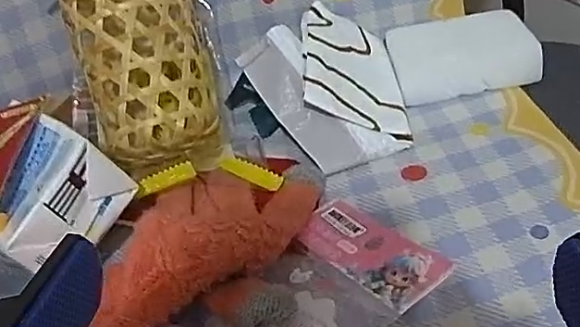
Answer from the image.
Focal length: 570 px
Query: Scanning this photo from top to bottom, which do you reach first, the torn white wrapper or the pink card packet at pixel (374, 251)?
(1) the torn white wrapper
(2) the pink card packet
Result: (1)
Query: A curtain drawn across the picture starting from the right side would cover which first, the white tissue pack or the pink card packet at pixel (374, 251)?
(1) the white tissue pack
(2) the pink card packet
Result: (1)
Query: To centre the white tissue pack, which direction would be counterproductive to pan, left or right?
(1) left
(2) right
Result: (1)
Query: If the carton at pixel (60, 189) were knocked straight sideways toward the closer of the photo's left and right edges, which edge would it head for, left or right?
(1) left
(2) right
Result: (1)
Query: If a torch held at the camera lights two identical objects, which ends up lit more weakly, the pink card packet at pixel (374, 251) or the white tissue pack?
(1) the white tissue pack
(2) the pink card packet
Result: (1)
